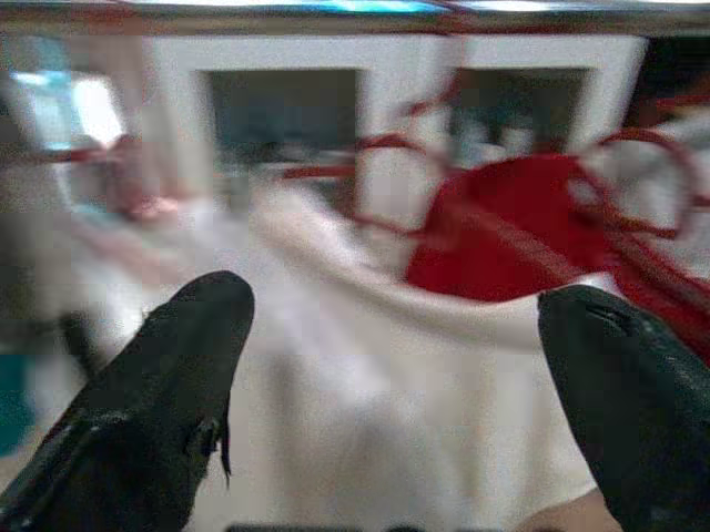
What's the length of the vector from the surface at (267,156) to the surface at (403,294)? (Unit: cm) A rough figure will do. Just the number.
70
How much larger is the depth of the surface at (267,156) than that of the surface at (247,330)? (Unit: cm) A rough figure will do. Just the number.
80
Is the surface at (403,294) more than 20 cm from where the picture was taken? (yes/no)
yes
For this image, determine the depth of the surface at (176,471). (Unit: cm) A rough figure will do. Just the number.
7
